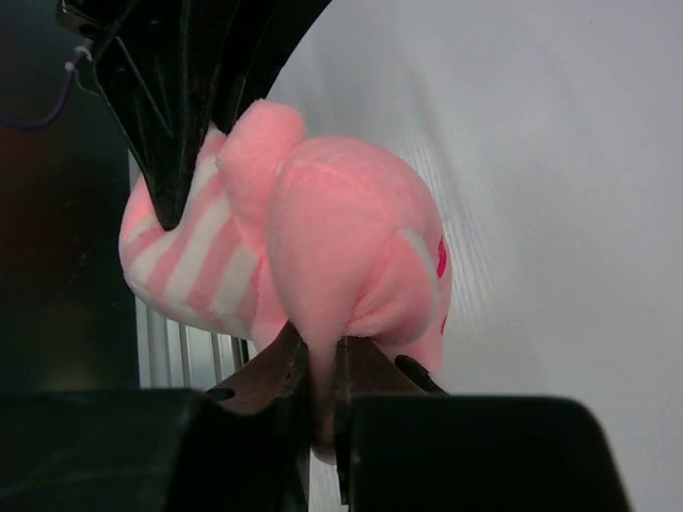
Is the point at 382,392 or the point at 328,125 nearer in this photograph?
the point at 382,392

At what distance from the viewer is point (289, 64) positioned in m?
0.427

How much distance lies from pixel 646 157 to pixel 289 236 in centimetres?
34.4

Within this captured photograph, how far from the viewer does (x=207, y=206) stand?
0.156 meters

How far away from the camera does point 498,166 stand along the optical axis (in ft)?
1.169

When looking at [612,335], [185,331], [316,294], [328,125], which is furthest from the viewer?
[328,125]

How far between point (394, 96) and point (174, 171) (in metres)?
0.279

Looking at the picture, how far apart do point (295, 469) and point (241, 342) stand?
0.314 metres

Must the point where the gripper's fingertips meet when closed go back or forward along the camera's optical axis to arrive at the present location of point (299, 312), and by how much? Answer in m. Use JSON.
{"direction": "back", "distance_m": 0.032}

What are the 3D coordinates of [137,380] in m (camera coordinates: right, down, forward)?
(-0.180, 0.106, 0.365)

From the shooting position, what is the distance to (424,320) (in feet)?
0.396

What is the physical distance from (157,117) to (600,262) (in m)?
0.316

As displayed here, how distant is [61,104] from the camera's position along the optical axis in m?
0.470

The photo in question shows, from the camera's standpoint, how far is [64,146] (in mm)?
454

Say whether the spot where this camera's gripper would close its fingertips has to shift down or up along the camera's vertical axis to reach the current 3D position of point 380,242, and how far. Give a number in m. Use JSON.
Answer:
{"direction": "up", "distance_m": 0.024}

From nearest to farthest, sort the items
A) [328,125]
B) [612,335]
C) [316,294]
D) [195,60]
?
1. [316,294]
2. [195,60]
3. [612,335]
4. [328,125]

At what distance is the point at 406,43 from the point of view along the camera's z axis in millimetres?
408

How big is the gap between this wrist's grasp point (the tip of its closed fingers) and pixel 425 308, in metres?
0.042

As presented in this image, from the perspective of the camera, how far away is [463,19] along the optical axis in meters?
0.403

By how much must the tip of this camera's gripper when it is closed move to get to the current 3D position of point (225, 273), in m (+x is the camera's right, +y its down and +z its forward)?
(-0.037, -0.014, 0.001)

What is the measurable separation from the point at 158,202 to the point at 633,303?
325mm

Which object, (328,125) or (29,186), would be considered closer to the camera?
(328,125)

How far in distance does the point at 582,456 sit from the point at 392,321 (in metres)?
0.085

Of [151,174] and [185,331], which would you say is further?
[185,331]

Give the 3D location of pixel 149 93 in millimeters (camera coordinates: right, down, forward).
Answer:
(-79, -67, 170)

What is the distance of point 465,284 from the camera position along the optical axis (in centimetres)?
33.5

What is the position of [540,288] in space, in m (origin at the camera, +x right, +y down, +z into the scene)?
(0.151, 0.023, 0.323)
